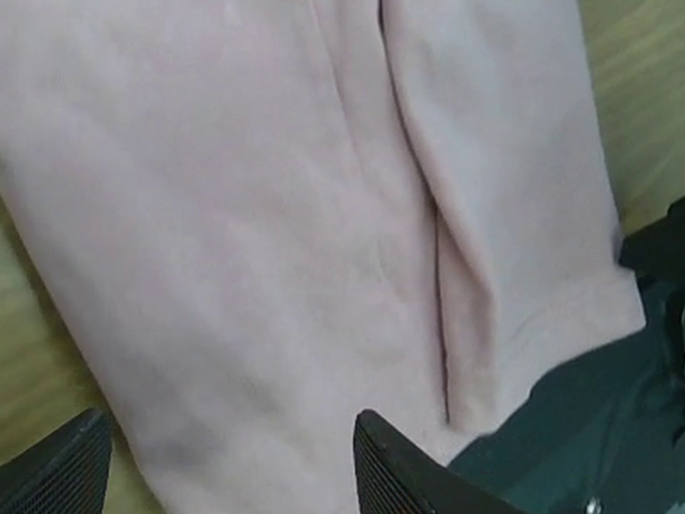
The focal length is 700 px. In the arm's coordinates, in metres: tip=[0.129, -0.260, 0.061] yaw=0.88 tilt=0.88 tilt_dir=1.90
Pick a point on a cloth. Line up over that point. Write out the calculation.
Cloth: pixel (252, 172)
Going straight down, the gripper lands at: (134, 385)
Gap right in the picture ≈ 0.038 m
Gap up in the picture ≈ 0.059 m
Picture right, in the arm's axes = (cos(yaw), sin(yaw)) = (cos(0.88), sin(0.88)) = (0.637, 0.771)
Picture up, in the arm's axes = (-sin(yaw), cos(yaw)) = (-0.771, 0.637)
Move = gap right × picture right + gap up × picture up = 0.038 × (0.637, 0.771) + 0.059 × (-0.771, 0.637) = (-0.021, 0.067) m
Goal = tip + move = (0.129, -0.260) + (-0.021, 0.067) = (0.108, -0.193) m
Distance to move = √((-0.021)² + 0.067²) = 0.070 m
Lined up already (within 0.02 m)? 0.070 ≥ 0.02, so no
